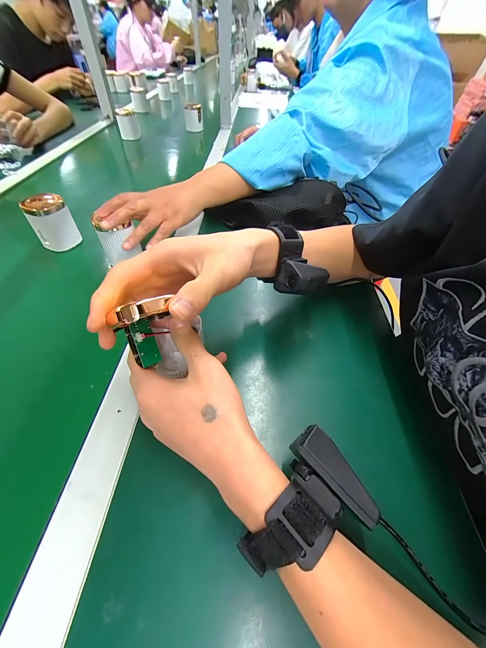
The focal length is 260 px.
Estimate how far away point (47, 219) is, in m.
0.401
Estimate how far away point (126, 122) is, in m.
0.804
